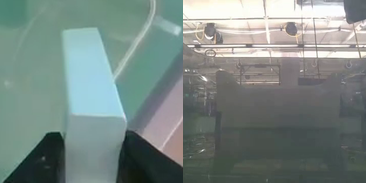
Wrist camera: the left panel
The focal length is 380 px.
From the lens, the spot at pixel [29, 31] is about 200 mm away.
In the depth comparison of the pale mint bar located at [91, 97] and the spot at pixel [140, 32], the closer one is the pale mint bar located at [91, 97].
As the crow flies, the spot at pixel [115, 32] to the spot at pixel [127, 176] is 148 mm.
The spot at pixel [115, 32] appears at a camera distance of 224 mm.
The z-distance from the camera to the spot at pixel [46, 85] is 219 mm.
The distance between the camera and the spot at pixel [127, 176] comes out to 86 mm.
The distance from the camera to the spot at pixel [36, 25] is 201 mm.
